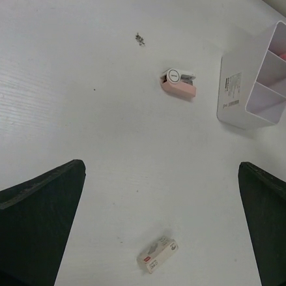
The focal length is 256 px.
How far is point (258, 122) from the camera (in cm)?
46.8
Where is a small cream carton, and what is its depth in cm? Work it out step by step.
Position in the image: (158, 255)
Opposite edges: (140, 267), (172, 239)
Span in pixels = sqrt((172 - 140)**2 + (267 - 239)**2) = 43 px
Actual span ~ 6.1 cm
Distance from the camera = focal length * actual span / span in pixels = 256 * 6.1 / 43 = 36.3 cm
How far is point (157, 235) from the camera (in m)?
0.382
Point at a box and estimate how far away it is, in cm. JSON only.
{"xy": [234, 94], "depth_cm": 45.9}
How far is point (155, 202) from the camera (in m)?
0.388
